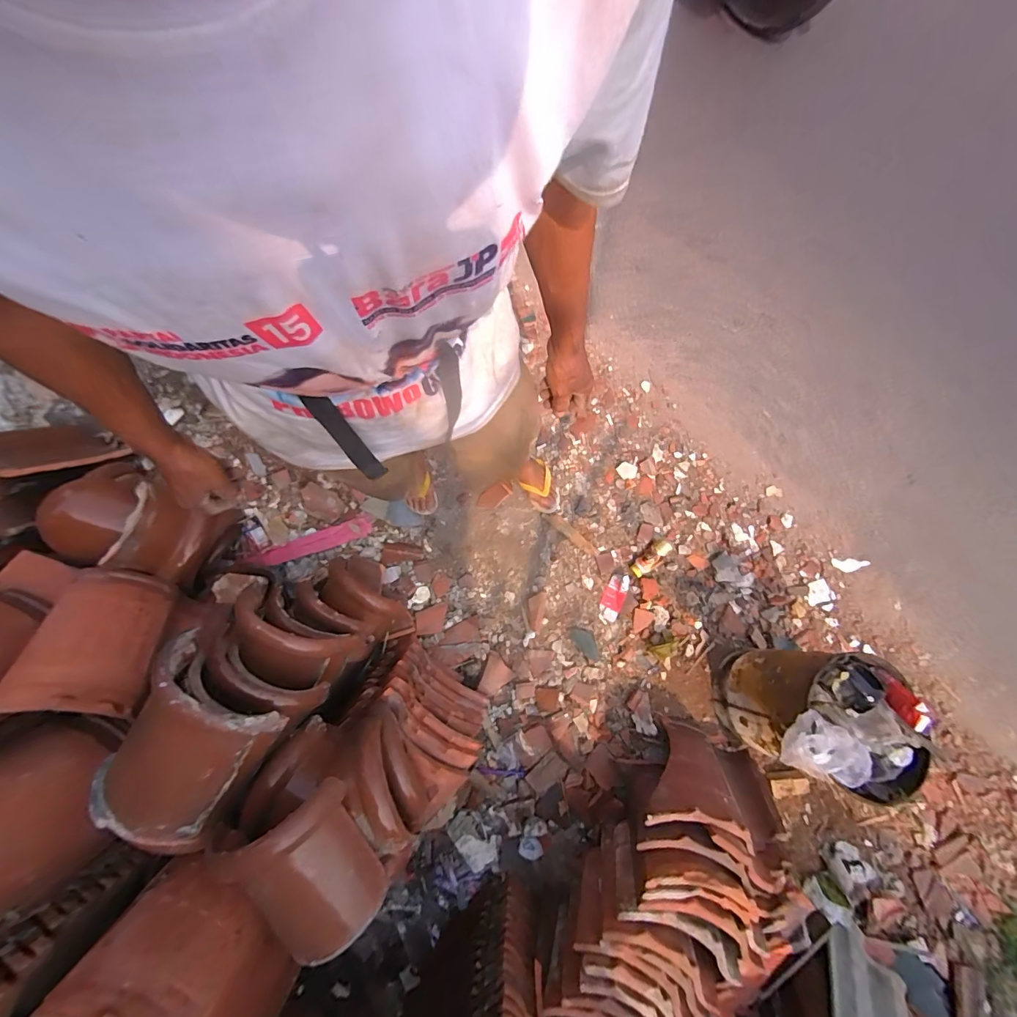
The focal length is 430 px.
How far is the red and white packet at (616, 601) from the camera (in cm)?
125.8
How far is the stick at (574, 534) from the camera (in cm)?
130.1
